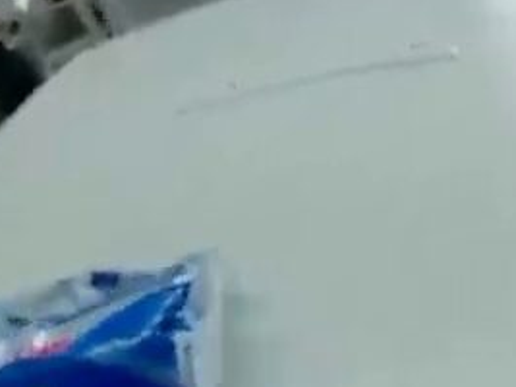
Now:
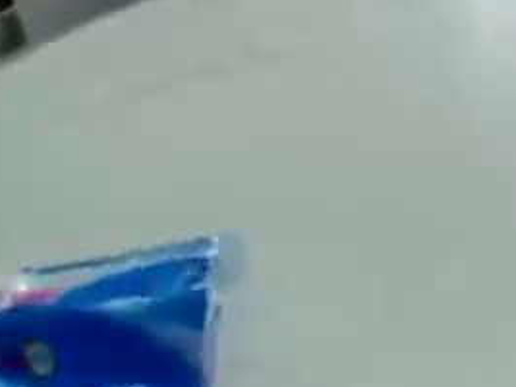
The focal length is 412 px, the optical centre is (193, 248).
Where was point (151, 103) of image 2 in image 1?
[343, 95]
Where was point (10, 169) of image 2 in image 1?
[185, 149]
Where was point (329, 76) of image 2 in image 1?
[508, 90]
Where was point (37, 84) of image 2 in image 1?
[157, 68]
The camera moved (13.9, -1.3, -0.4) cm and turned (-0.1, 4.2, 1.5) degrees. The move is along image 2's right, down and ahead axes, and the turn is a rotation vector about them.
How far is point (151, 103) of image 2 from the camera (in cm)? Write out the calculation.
In image 1: (343, 95)
Lens distortion: too large to triangulate
Depth by eye ≈ 33.4 cm
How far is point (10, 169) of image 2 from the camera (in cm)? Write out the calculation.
In image 1: (185, 149)
Lens distortion: too large to triangulate
Depth by eye ≈ 35.8 cm
